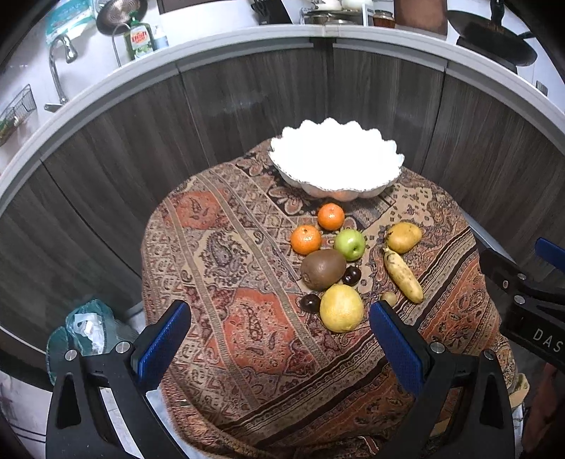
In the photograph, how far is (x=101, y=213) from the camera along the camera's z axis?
44.0 centimetres

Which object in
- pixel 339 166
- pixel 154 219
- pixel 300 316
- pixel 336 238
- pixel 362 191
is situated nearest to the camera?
pixel 300 316

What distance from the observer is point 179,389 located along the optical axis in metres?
0.196

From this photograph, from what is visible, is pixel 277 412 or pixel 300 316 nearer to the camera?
pixel 277 412

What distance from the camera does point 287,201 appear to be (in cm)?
42.0

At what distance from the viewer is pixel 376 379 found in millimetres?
209

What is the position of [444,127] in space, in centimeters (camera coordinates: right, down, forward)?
(38.4, -26.2, 34.8)

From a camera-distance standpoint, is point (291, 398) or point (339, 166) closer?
point (291, 398)

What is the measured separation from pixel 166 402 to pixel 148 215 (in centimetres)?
51.6

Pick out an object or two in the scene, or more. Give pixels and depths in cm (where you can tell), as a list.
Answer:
- white bowl [335, 158]: 48.6 cm
- patterned cloth [229, 282]: 32.1 cm
- tap [71, 54]

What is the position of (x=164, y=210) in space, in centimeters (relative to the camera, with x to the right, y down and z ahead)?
(-26.1, -6.6, 44.1)

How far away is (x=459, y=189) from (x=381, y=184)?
295 mm

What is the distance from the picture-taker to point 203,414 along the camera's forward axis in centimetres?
18.5

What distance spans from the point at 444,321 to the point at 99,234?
81.2cm

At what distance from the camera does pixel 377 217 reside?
1.224ft

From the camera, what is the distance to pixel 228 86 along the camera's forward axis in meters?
0.440

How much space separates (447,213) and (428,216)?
66mm

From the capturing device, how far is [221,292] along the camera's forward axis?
1.022 feet
